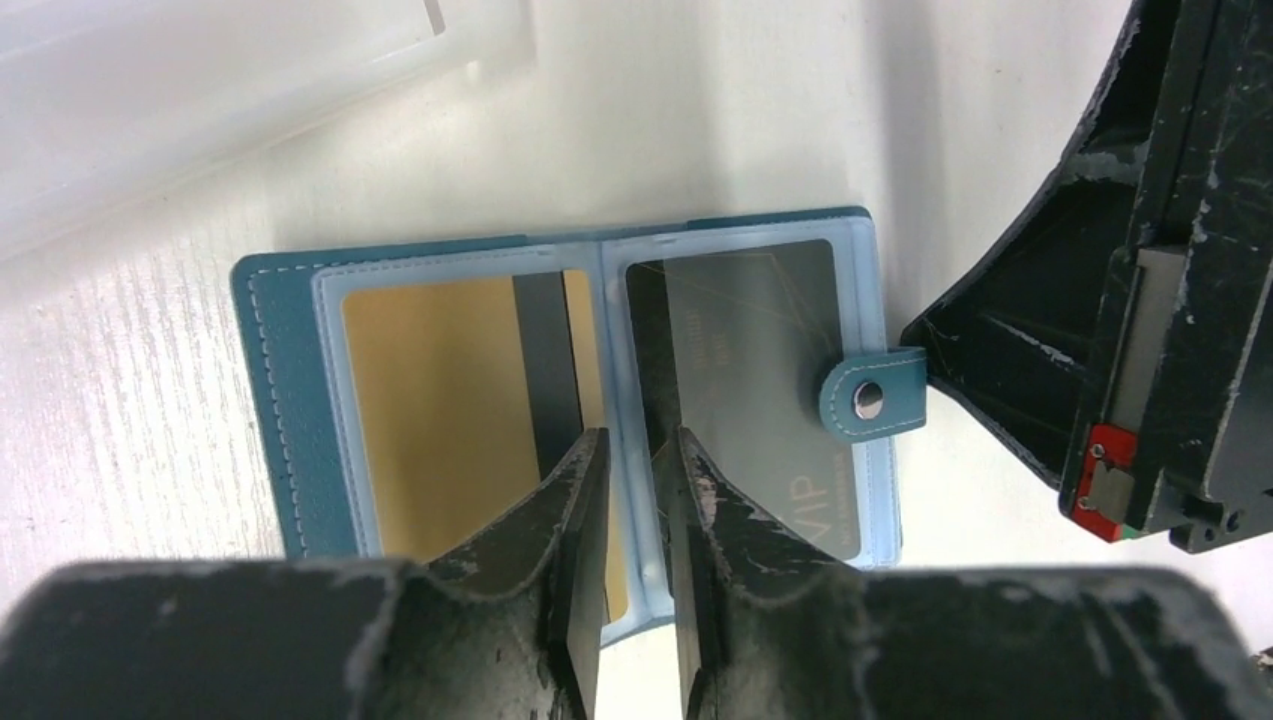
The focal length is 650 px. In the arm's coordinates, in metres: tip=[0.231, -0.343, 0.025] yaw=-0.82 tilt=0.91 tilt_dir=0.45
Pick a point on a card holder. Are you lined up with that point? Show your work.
Card holder: at (439, 351)
Where the gripper would land if lowered vertically: (623, 436)
Gap right in the picture ≈ -0.042 m
Gap up in the picture ≈ 0.020 m
Picture right, in the arm's axes = (cos(yaw), sin(yaw)) = (cos(-0.82), sin(-0.82)) = (0.682, -0.731)
Picture up, in the arm's axes = (-sin(yaw), cos(yaw)) = (0.731, 0.682)
Move = gap right × picture right + gap up × picture up = -0.042 × (0.682, -0.731) + 0.020 × (0.731, 0.682) = (-0.014, 0.044) m
New position = tip + move = (0.231, -0.343) + (-0.014, 0.044) = (0.217, -0.299) m
Distance to move = √((-0.014)² + 0.044²) = 0.046 m
Lined up (within 0.02 m)? 0.046 ≥ 0.02, so no
